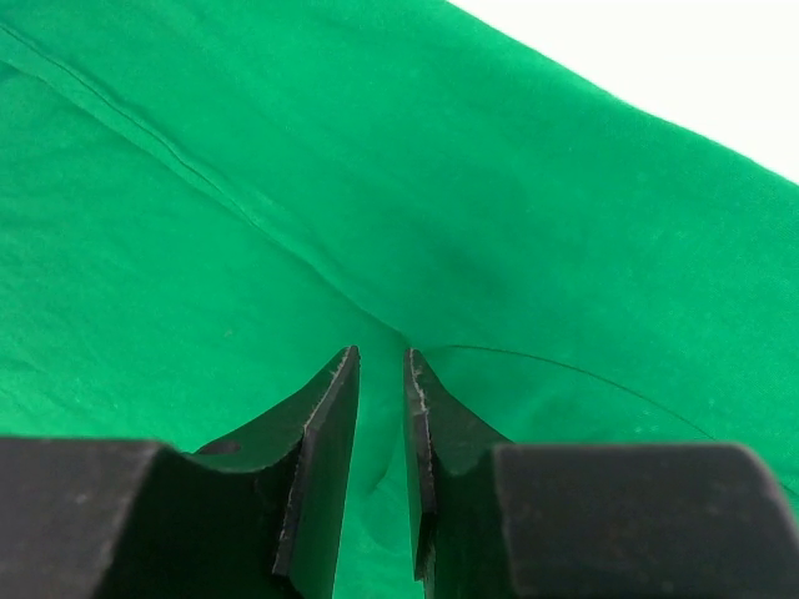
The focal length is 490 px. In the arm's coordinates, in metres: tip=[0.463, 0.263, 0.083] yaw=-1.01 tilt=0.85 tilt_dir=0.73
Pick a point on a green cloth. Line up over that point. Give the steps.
Green cloth: at (251, 187)
Where the gripper would land: (412, 339)
Offset right in the picture ≈ -0.071 m
Offset up in the picture ≈ 0.065 m
Picture right, in the arm's axes = (cos(yaw), sin(yaw)) = (cos(-1.01), sin(-1.01)) = (0.532, -0.847)
Picture up, in the arm's axes = (-sin(yaw), cos(yaw)) = (0.847, 0.532)
Move = offset right × picture right + offset up × picture up = -0.071 × (0.532, -0.847) + 0.065 × (0.847, 0.532) = (0.017, 0.095) m
Target = tip + move = (0.463, 0.263) + (0.017, 0.095) = (0.480, 0.358) m
Distance to move = √(0.017² + 0.095²) = 0.097 m
Lined up already (within 0.02 m)? 0.097 ≥ 0.02, so no
